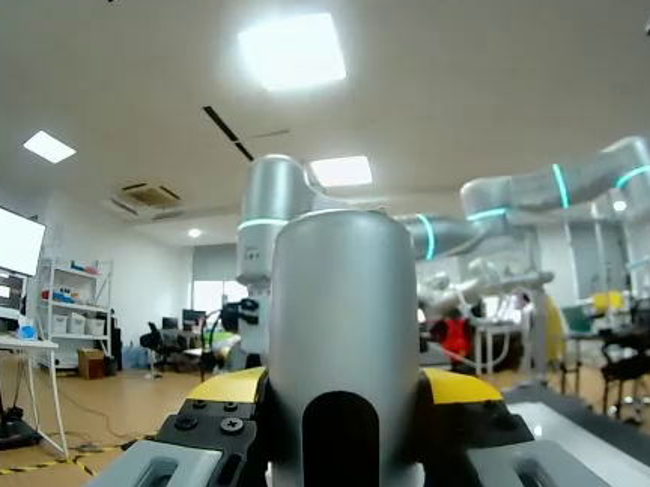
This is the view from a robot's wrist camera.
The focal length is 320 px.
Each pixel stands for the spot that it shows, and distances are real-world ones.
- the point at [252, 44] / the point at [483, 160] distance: 2.72 m
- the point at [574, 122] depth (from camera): 2.25 m
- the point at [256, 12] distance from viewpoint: 1.51 m
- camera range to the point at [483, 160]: 3.17 m
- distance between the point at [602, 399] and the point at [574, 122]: 2.58 m
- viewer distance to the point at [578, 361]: 1.88 m
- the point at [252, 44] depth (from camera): 1.65 m
